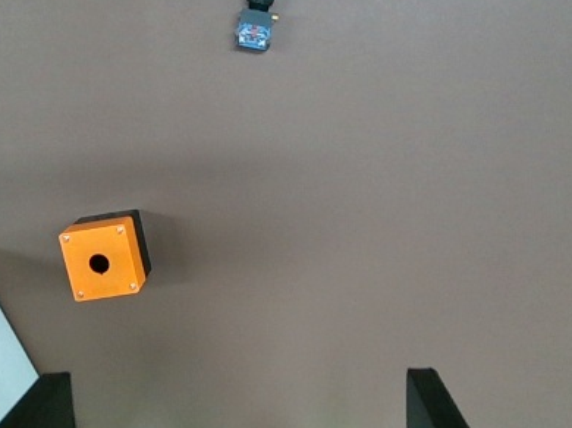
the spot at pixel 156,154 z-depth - 0.636m.
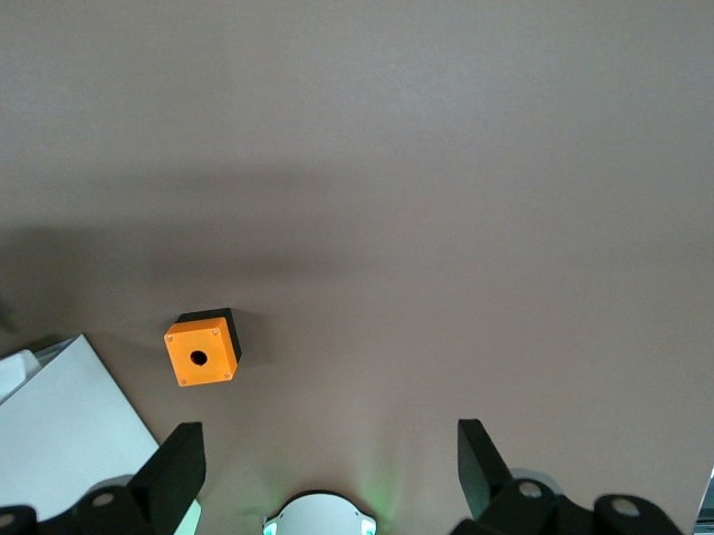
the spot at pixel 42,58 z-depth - 0.490m.
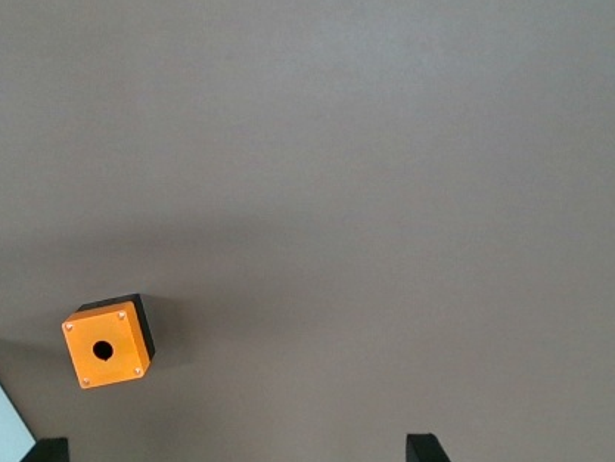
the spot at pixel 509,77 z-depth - 0.622m.
